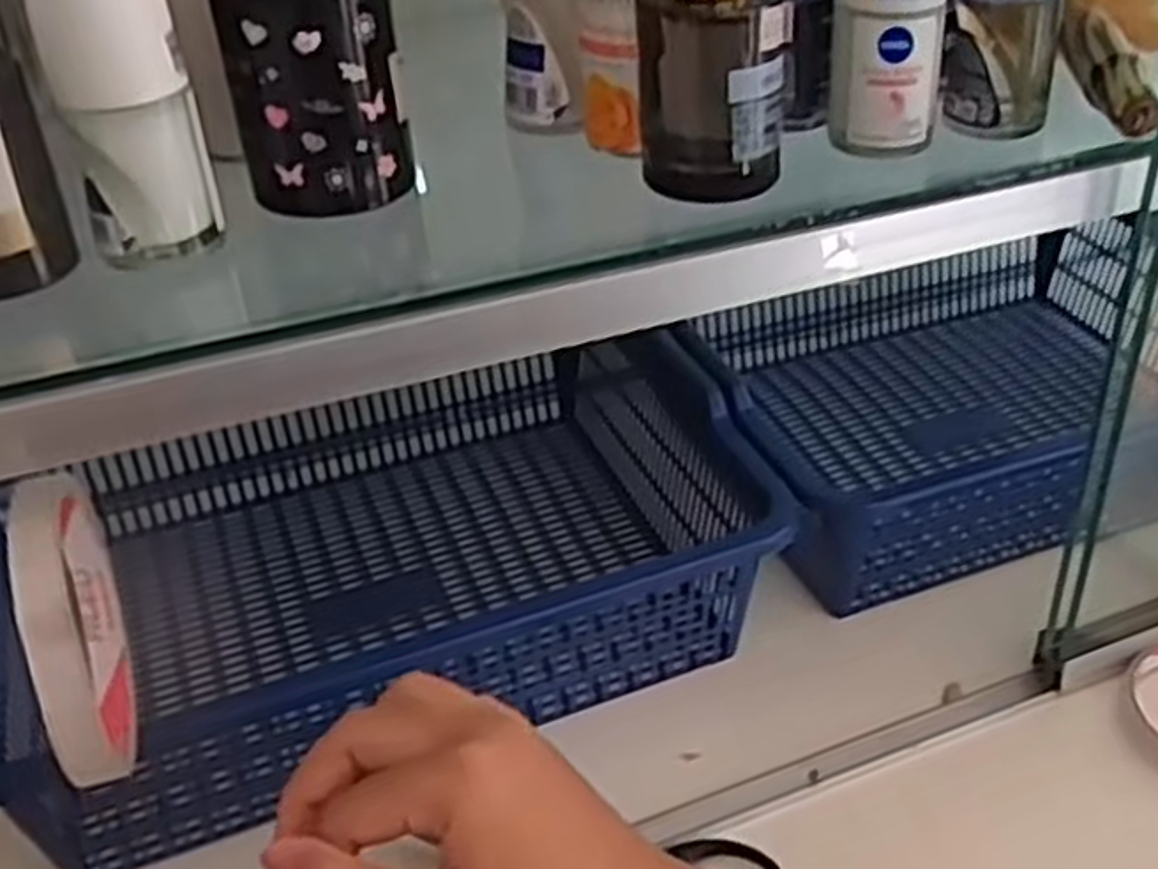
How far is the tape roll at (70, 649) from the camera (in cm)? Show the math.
Edge pixels: (37, 475), (106, 784)
True size ~ 9.4 cm
Size in pixels = sqrt((106 - 37)**2 + (784 - 475)**2) = 317 px
Focal length ~ 1210 px
Depth = focal length * true size / size in pixels = 1210 * 9.4 / 317 = 35.9 cm
